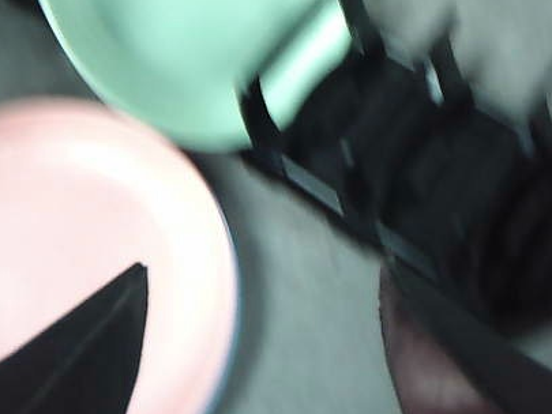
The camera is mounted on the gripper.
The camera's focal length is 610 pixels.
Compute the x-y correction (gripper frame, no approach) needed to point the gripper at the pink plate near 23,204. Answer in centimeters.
left: 13.4, down: 9.1
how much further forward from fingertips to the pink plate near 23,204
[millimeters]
207
